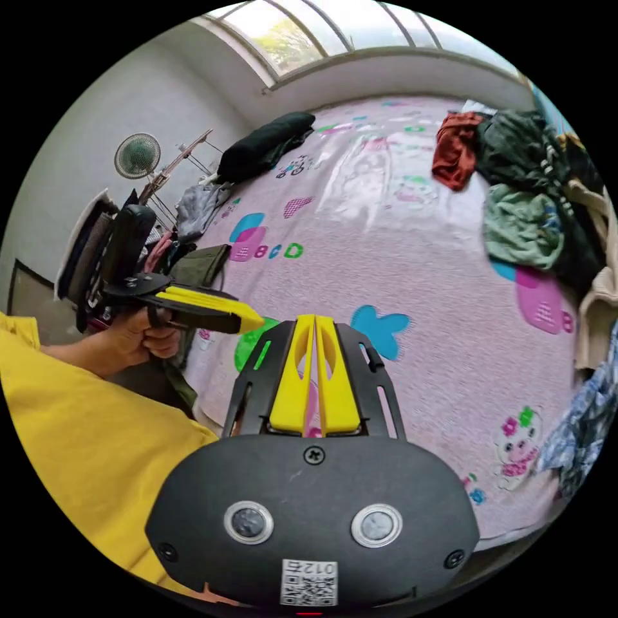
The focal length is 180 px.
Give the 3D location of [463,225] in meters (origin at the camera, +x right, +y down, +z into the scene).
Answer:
(0.259, -0.152, 0.219)

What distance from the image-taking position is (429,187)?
0.267 metres

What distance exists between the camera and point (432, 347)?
197 mm

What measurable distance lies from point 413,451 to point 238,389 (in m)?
0.070

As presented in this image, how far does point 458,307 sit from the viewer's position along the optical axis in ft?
0.638

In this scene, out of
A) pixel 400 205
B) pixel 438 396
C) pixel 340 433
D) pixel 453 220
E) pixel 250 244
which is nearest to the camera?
pixel 340 433

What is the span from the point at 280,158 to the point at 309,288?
70.9 centimetres

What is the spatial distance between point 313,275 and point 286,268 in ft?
0.194

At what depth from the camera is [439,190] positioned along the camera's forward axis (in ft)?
0.841

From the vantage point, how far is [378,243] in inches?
10.76

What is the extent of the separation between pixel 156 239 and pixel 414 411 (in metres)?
0.786

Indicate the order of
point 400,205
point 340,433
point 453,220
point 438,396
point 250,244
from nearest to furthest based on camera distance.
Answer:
point 340,433 < point 438,396 < point 453,220 < point 400,205 < point 250,244

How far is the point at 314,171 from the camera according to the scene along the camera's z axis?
0.440 metres

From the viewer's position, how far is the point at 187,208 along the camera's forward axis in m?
0.695

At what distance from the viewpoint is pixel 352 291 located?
0.869 feet

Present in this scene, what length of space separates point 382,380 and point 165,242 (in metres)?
0.716

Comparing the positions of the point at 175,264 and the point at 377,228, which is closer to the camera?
the point at 377,228

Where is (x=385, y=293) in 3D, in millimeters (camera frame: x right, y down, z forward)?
(106, -31, 244)

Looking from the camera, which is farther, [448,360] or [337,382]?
[448,360]

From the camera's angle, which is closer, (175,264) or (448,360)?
(448,360)

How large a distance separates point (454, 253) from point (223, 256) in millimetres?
512

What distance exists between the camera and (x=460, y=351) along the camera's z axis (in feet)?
0.585

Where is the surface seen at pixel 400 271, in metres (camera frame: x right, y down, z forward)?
(0.133, -0.065, 0.245)
